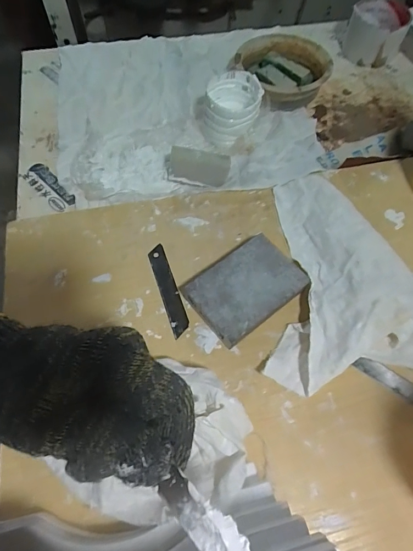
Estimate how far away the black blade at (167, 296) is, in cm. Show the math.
Endpoints: (154, 247), (183, 333)
Real size ~ 8.9 cm
Size in the image = sqrt((183 - 154)**2 + (333 - 247)**2) = 91 px
Focal length ~ 370 px
Distance = focal length * real size / size in the image = 370 * 8.9 / 91 = 36.2 cm
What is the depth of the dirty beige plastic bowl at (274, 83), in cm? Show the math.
Endpoints: (250, 39), (314, 98)
Real size ~ 11.9 cm
Size in the image = sqrt((314 - 250)**2 + (98 - 39)**2) = 87 px
Distance = focal length * real size / size in the image = 370 * 11.9 / 87 = 50.6 cm
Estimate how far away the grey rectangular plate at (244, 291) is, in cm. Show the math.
Endpoints: (203, 321), (285, 255)
Real size ~ 10.0 cm
Size in the image = sqrt((285 - 203)**2 + (321 - 255)**2) = 105 px
Distance = focal length * real size / size in the image = 370 * 10.0 / 105 = 35.2 cm
